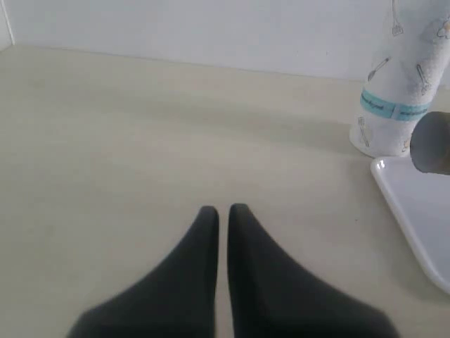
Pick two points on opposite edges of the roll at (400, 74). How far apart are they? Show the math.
True span: about 7.4 cm
Edges: (375, 66), (438, 88)
Span in pixels = sqrt((438 - 375)^2 + (88 - 66)^2) = 67 px
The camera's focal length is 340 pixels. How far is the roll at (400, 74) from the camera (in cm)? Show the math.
Distance from the camera = focal length * true span / span in pixels = 340 * 7.4 / 67 = 37.6 cm
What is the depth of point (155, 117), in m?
0.477
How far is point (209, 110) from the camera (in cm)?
50.5
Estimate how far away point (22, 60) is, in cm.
59.4
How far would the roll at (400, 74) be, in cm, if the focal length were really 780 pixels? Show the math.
Distance from the camera = focal length * true span / span in pixels = 780 * 7.4 / 67 = 86.1 cm
